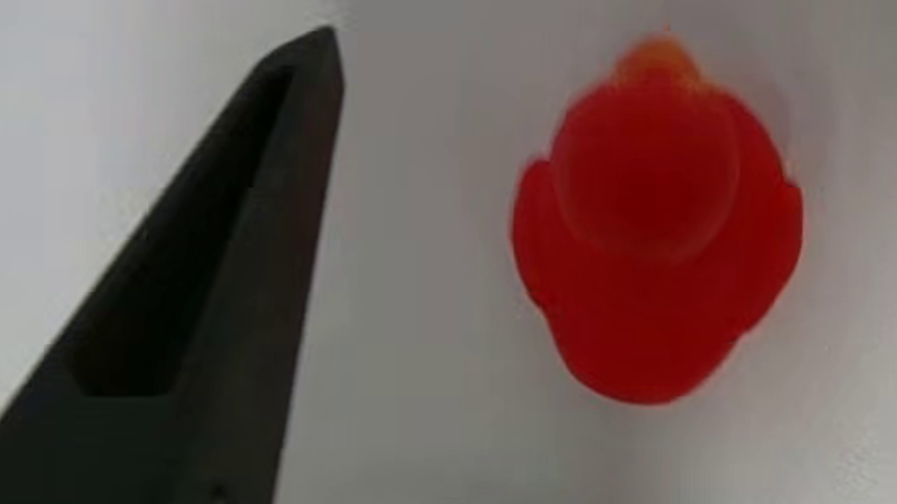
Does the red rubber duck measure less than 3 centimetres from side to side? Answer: No.
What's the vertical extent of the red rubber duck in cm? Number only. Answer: 3.2
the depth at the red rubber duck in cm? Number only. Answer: 15.3
